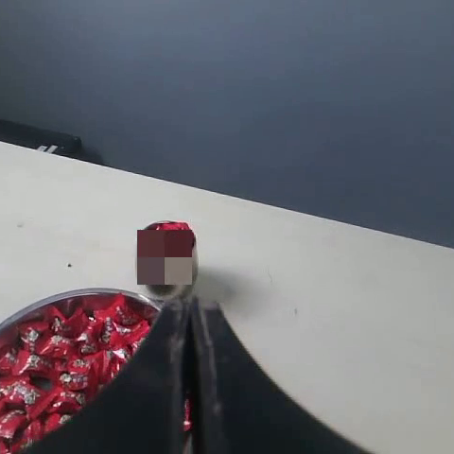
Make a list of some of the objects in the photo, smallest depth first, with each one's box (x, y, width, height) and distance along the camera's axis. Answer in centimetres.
1. red wrapped candy: [11, 420, 33, 33]; 40.0 cm
2. red wrapped candy: [47, 390, 39, 23]; 43.7 cm
3. red wrapped candy: [12, 350, 40, 26]; 46.7 cm
4. red wrapped candy: [76, 319, 28, 37]; 48.4 cm
5. red wrapped candy: [36, 334, 38, 24]; 48.7 cm
6. red wrapped candy: [18, 321, 31, 32]; 49.1 cm
7. red wrapped candy: [122, 320, 28, 24]; 49.7 cm
8. red wrapped candy: [48, 306, 41, 32]; 50.1 cm
9. red wrapped candy: [99, 317, 27, 33]; 50.3 cm
10. red wrapped candy: [95, 293, 47, 33]; 50.5 cm
11. red wrapped candy: [148, 221, 43, 10]; 53.6 cm

